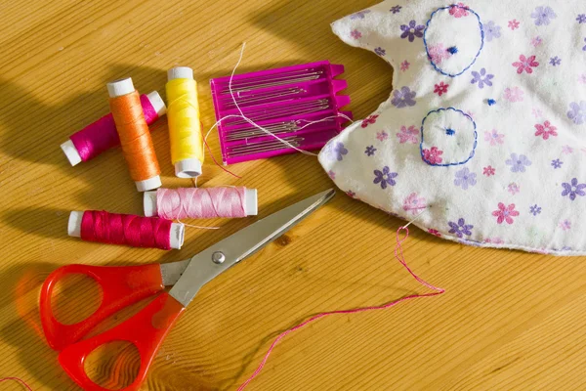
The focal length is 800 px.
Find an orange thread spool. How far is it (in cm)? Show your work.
Location: (134, 135)
Edge pixels: (118, 80), (149, 189)
Apparent size = √((149 - 118)² + (189 - 80)²) = 113 px
Actual size ≈ 4.4 cm
Depth = focal length · actual size / apparent size = 800 · 4.4 / 113 = 31.2 cm
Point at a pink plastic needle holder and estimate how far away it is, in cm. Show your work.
Location: (279, 110)
Edge pixels: (218, 126), (348, 96)
Apparent size = √((348 - 218)² + (126 - 96)²) = 133 px
Actual size ≈ 5.4 cm
Depth = focal length · actual size / apparent size = 800 · 5.4 / 133 = 32.5 cm
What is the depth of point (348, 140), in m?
0.320
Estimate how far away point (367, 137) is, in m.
0.318
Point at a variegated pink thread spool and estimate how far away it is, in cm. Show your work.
Location: (201, 202)
Edge pixels: (145, 203), (256, 201)
Apparent size = √((256 - 145)² + (203 - 201)²) = 111 px
Actual size ≈ 4.3 cm
Depth = focal length · actual size / apparent size = 800 · 4.3 / 111 = 31.0 cm
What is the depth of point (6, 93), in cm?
32.5
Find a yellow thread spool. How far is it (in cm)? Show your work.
Location: (184, 122)
Edge pixels: (180, 66), (188, 177)
Apparent size = √((188 - 180)² + (177 - 66)²) = 111 px
Actual size ≈ 4.3 cm
Depth = focal length · actual size / apparent size = 800 · 4.3 / 111 = 31.0 cm
